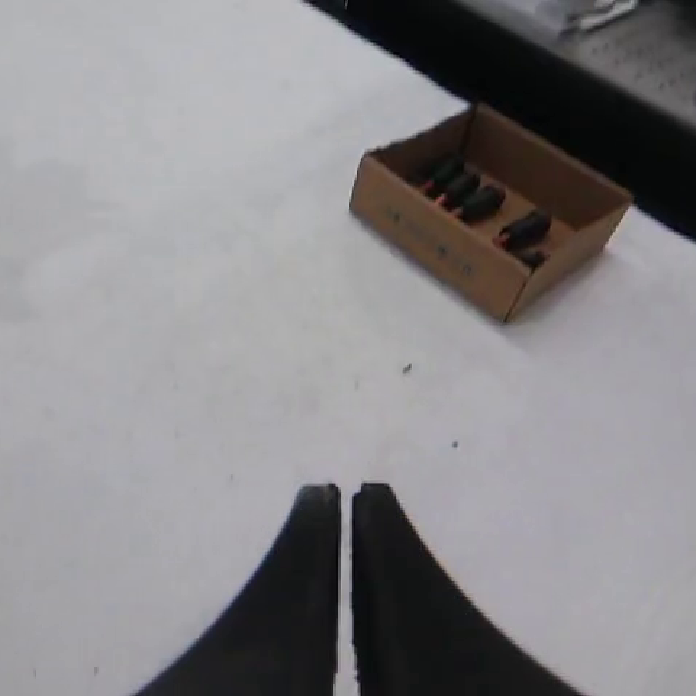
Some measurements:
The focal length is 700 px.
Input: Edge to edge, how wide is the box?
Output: ~166 millimeters.
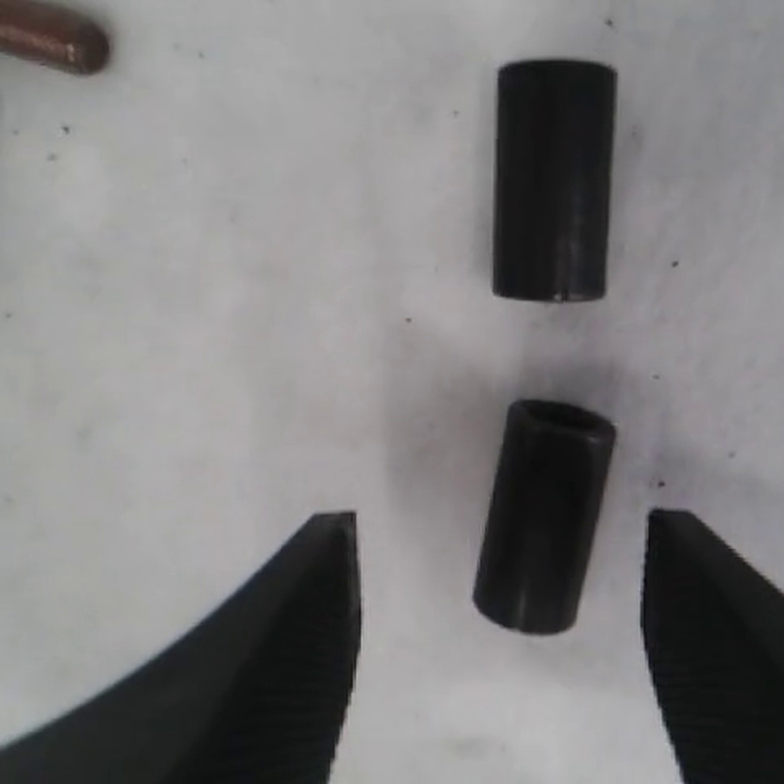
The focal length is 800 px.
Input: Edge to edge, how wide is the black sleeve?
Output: ~17 millimeters.
